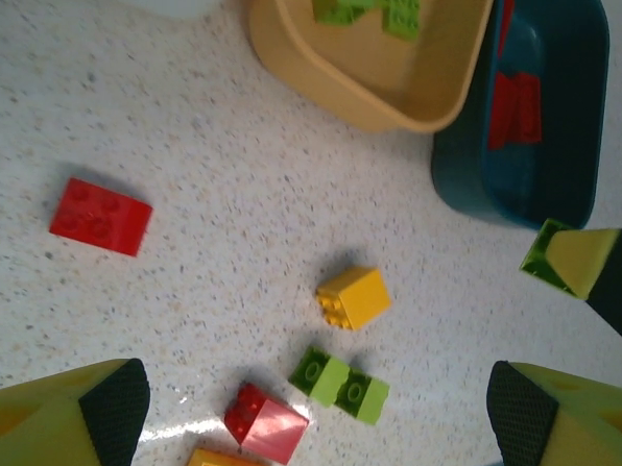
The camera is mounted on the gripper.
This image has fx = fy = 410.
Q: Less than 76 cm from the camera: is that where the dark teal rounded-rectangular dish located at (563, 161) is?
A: Yes
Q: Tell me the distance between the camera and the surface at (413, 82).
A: The depth of the surface at (413, 82) is 34.4 cm.
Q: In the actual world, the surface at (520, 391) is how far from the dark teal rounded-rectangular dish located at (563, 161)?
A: Straight-line distance, the surface at (520, 391) to the dark teal rounded-rectangular dish located at (563, 161): 40.5 cm.
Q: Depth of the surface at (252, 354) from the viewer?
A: Seen from the camera, the surface at (252, 354) lies at a depth of 28.2 cm.
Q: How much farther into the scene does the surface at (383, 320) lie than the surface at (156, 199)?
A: Compared with the surface at (156, 199), the surface at (383, 320) is farther from the lens by 8.7 cm.
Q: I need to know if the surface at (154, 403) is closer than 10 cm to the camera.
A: No
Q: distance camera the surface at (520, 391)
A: The depth at the surface at (520, 391) is 7.9 cm.
